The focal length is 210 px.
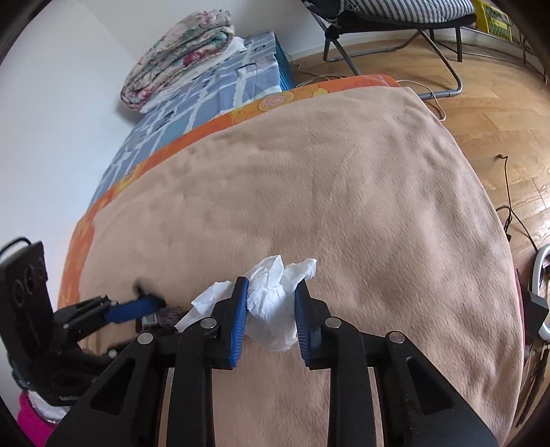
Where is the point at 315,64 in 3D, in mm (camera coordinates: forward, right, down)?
(981, 271, -1004)

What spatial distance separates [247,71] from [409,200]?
1.934 feet

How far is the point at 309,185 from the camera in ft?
0.57

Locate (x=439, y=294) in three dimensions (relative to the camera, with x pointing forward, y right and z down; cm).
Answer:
(9.9, 10.9, 4.2)

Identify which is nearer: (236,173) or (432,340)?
(432,340)

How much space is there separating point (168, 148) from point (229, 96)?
0.647 ft

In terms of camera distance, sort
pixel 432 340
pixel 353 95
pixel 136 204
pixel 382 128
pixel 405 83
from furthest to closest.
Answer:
1. pixel 405 83
2. pixel 136 204
3. pixel 353 95
4. pixel 382 128
5. pixel 432 340

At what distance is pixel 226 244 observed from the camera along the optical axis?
184 millimetres

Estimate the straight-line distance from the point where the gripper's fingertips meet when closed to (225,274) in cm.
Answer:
5.6

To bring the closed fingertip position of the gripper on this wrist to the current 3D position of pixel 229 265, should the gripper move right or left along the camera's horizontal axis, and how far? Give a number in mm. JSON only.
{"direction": "left", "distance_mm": 35}

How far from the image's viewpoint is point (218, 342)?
0.228ft

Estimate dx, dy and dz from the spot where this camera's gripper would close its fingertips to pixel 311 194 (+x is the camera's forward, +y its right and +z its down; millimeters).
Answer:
(41, 33, -65)

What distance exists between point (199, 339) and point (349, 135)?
0.20m

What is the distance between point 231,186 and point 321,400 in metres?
0.20

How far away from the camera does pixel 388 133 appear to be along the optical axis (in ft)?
0.56

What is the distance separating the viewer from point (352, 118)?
194 mm

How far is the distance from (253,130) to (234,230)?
140 mm

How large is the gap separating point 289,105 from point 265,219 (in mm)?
172

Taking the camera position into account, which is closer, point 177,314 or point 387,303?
point 387,303

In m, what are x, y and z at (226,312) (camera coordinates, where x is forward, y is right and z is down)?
(0.087, -0.019, 0.037)

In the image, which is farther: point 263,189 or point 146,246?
point 146,246

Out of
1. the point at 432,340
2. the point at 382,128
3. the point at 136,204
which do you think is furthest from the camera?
the point at 136,204

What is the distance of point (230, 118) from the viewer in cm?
33.2

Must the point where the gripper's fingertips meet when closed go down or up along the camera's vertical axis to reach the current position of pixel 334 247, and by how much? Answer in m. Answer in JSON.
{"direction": "up", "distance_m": 0.023}

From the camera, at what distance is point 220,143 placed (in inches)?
10.38

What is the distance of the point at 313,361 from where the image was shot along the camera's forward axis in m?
0.06

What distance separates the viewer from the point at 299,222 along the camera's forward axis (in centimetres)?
16.3
